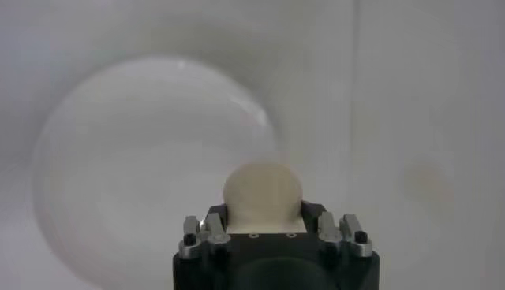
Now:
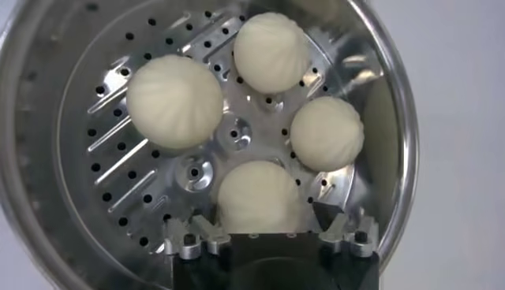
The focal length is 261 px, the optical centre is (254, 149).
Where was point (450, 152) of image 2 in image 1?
out of view
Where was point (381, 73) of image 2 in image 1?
out of view
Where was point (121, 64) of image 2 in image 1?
out of view
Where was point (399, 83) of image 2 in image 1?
out of view
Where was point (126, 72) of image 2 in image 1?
out of view
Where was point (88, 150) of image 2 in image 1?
out of view
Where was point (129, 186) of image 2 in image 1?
out of view
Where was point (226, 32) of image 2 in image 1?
out of view
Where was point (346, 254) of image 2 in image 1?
on the gripper
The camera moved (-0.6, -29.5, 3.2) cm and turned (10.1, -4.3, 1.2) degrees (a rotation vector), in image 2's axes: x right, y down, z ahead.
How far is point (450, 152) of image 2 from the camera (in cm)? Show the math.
Same point in image 1: out of view, so can't triangulate
Depth: about 36.3 cm
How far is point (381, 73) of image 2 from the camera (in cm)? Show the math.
Same point in image 1: out of view, so can't triangulate
Depth: about 24.2 cm
